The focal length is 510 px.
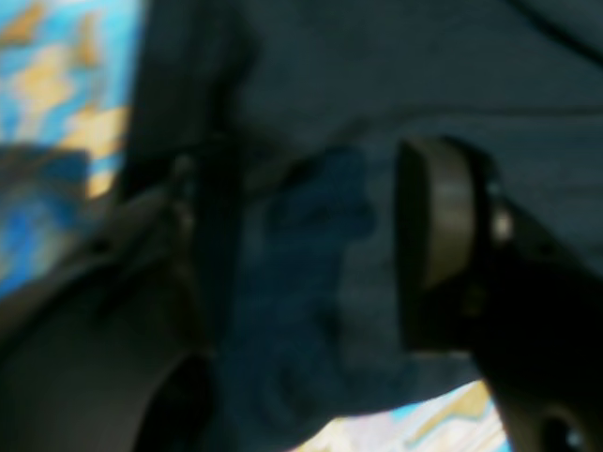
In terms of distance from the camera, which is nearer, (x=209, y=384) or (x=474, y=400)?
(x=209, y=384)

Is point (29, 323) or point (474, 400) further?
point (474, 400)

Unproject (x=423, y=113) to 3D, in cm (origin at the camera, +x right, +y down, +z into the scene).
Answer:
(3.6, -3.3, 14.8)

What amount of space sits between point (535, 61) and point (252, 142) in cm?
9.4

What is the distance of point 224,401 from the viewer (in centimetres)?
14.4

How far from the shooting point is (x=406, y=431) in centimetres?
17.3

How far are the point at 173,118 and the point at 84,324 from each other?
78 mm

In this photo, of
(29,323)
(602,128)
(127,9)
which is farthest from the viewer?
(602,128)

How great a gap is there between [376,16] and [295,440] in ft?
0.419

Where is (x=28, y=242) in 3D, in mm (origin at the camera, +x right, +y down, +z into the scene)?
(-69, 4, 134)

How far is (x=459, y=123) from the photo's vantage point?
0.151m

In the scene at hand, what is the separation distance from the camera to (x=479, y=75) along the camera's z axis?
15.2 cm

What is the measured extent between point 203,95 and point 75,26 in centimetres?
3.6

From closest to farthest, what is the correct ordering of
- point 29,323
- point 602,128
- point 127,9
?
point 29,323
point 127,9
point 602,128

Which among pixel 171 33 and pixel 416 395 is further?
pixel 416 395

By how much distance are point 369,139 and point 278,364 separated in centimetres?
6.9

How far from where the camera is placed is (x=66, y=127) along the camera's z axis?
0.133 meters

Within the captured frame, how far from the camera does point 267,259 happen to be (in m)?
0.141

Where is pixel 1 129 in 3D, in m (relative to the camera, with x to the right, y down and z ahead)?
(-0.074, -0.024, 0.130)

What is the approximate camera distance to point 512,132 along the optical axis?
0.156m

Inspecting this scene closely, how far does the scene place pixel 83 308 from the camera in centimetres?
7.2

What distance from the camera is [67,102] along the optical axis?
0.133 meters
